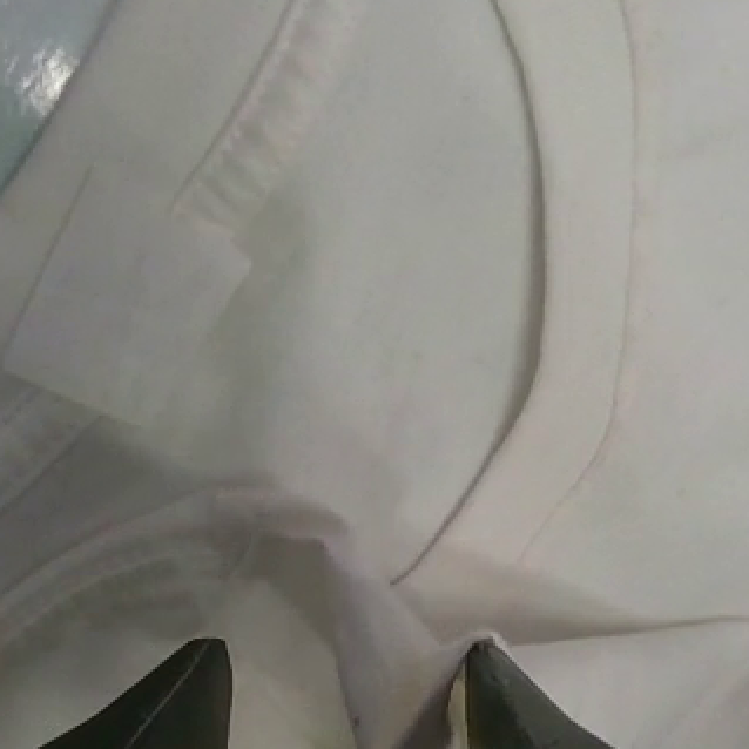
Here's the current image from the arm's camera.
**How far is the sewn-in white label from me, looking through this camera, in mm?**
Its depth is about 133 mm.

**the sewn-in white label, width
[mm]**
26 mm, roughly.

